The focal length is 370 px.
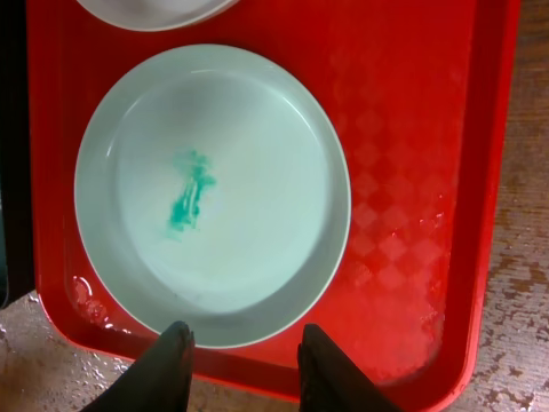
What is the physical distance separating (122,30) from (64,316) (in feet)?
0.725

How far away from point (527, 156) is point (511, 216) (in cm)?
3.2

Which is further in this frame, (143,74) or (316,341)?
(143,74)

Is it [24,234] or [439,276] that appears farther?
[24,234]

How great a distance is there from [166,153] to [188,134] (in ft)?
0.069

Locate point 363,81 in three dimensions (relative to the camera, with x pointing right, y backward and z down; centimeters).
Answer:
(5.0, -21.5, -7.0)

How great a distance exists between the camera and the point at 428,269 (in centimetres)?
21.7

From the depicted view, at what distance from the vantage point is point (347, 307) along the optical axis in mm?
231

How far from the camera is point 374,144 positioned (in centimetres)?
21.7

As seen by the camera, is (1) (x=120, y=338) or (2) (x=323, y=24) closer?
(2) (x=323, y=24)

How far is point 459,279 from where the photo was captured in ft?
0.685

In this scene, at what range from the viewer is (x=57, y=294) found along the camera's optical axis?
28.1 cm

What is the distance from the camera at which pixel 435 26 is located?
20.3 centimetres

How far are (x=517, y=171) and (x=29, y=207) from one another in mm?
314

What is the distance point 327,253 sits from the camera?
22.4 centimetres

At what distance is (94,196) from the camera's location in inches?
10.24

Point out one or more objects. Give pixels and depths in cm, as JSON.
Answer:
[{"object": "glossy mint round plate", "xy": [223, 125], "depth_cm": 23.6}]

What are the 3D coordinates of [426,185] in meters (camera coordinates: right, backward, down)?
(0.083, -0.213, -0.011)
